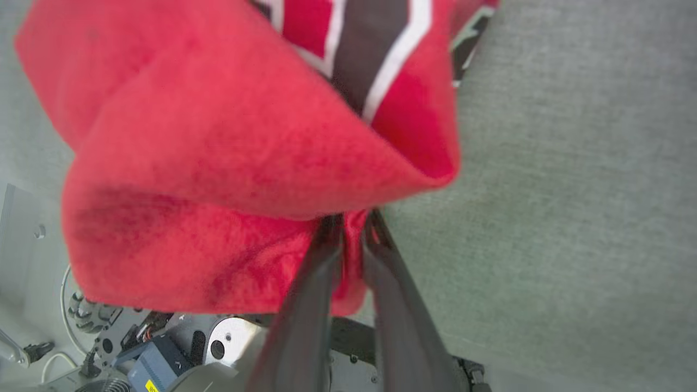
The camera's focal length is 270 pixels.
camera to the spot at (581, 140) distance pls
[millimeters] Just the number.
89
camera to the spot at (585, 193) distance pls
[millimeters] Just the number.
90
camera to the spot at (537, 195) distance pls
[millimeters] Just the number.
94
camera to the spot at (529, 331) distance pls
[millimeters] Just the number.
107
camera to the spot at (622, 310) distance pls
[millimeters] Just the number.
92
camera to the spot at (483, 219) distance pls
[millimeters] Just the number.
103
